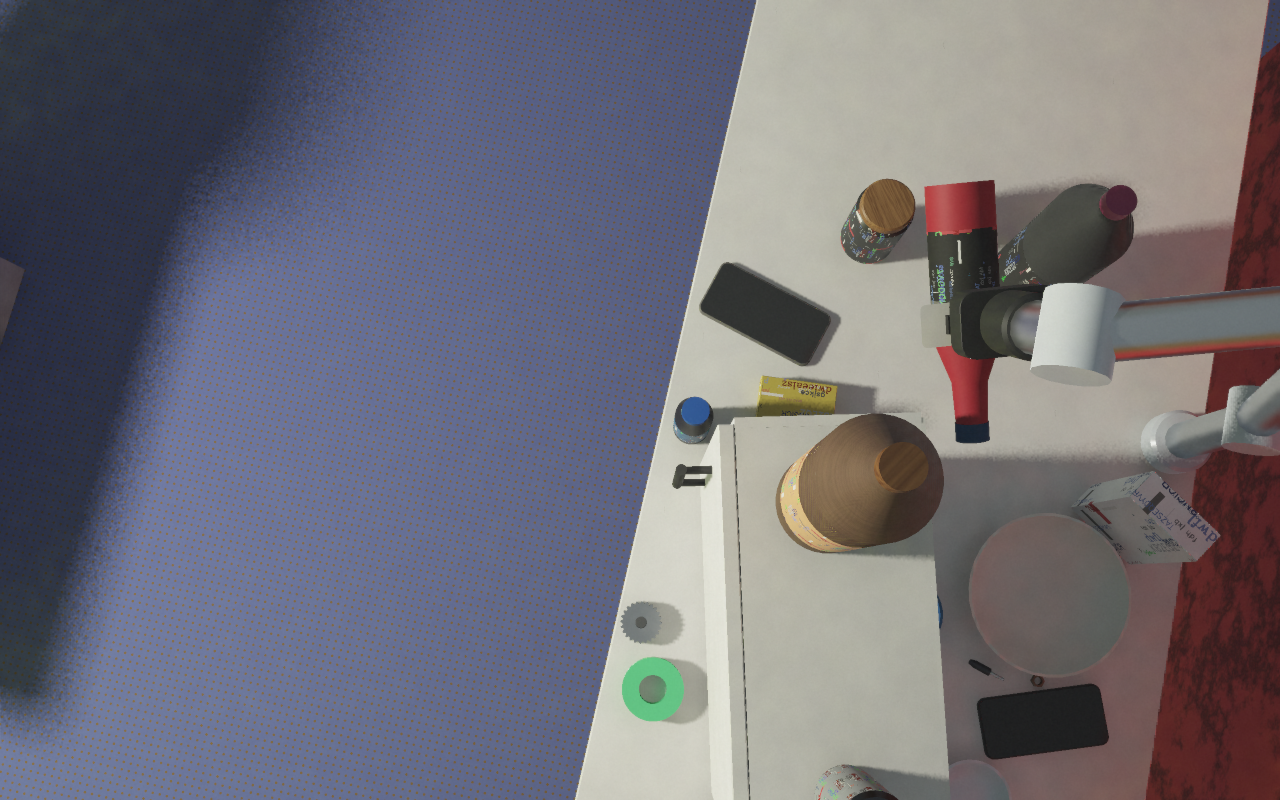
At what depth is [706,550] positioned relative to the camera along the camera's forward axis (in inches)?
50.55

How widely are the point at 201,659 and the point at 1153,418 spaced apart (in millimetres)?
1731

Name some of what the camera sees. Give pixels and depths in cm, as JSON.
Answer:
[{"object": "bottle", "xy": [955, 270], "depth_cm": 102.2}]

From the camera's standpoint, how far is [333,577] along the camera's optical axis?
88.73 inches

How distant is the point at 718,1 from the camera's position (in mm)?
2434

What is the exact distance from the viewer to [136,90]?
241.0 centimetres

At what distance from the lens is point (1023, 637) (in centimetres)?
134.8

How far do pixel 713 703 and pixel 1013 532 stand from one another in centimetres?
40.6

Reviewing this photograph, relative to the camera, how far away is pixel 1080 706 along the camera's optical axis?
1.334 metres

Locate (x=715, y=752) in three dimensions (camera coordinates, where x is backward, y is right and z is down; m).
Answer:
(-1.220, 0.078, 0.366)

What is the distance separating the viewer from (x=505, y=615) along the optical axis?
7.352 feet

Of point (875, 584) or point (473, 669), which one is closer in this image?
point (875, 584)

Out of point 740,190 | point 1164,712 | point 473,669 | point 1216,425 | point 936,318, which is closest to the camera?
point 936,318

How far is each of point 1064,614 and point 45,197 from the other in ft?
6.821

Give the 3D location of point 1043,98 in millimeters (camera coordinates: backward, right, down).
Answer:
(-1456, 499, -373)

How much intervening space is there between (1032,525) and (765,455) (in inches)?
18.80

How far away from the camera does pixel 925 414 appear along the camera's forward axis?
139.6 cm

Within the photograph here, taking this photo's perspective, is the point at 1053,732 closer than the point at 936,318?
No
